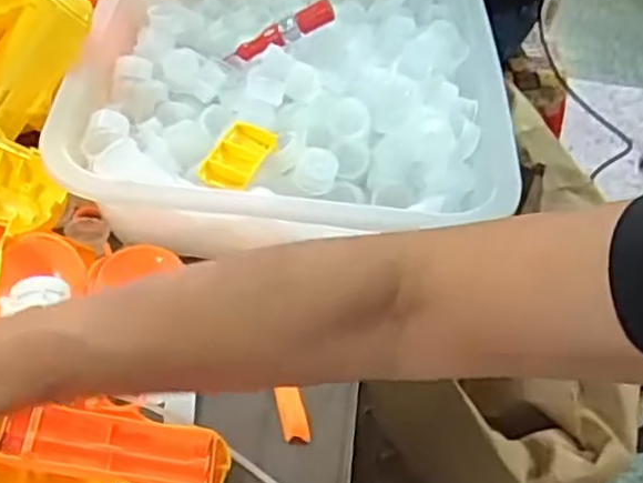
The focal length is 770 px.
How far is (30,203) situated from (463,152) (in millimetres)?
291

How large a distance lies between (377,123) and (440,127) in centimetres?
5.0

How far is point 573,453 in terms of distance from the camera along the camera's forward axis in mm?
634

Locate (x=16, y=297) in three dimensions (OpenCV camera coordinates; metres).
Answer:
(-0.173, 0.031, 0.421)

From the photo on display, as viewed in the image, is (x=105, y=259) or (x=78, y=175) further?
(x=105, y=259)

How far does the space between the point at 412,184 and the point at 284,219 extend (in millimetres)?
123

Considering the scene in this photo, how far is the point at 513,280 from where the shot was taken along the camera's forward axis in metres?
0.316

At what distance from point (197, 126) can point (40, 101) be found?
108 mm

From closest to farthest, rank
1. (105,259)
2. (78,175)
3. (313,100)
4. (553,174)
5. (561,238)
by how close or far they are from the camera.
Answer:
(561,238), (78,175), (105,259), (313,100), (553,174)

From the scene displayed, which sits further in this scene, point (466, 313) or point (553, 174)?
point (553, 174)

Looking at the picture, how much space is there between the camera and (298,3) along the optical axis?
26.82 inches

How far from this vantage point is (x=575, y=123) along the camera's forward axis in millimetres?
1778

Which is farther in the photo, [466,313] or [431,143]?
[431,143]

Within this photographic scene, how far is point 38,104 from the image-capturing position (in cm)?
51.1

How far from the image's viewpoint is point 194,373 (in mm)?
326

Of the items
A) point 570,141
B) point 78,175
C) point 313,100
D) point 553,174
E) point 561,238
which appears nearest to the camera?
point 561,238

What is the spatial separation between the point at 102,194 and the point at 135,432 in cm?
13.8

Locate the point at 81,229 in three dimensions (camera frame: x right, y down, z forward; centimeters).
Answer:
(-16.7, -0.9, 52.0)

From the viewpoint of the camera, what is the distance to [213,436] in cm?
41.0

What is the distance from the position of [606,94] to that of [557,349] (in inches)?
71.08

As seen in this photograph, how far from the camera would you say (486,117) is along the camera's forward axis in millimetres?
546

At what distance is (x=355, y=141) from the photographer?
0.539 m

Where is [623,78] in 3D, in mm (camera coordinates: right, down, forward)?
(761, -413, 2036)
